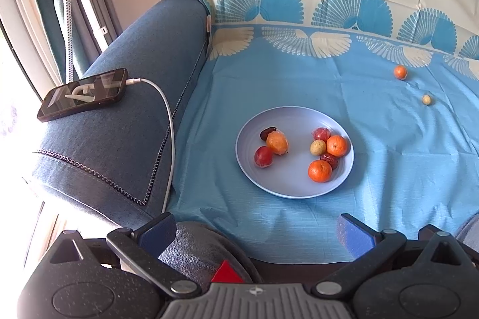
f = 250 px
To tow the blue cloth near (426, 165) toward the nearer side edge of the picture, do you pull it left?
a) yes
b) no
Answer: b
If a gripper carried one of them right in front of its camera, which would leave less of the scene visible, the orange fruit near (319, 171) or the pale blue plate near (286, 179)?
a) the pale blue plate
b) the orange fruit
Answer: a
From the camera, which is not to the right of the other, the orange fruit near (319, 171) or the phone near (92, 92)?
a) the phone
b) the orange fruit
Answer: a
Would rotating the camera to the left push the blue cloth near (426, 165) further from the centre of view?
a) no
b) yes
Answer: b
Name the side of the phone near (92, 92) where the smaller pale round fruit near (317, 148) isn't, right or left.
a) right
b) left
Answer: b
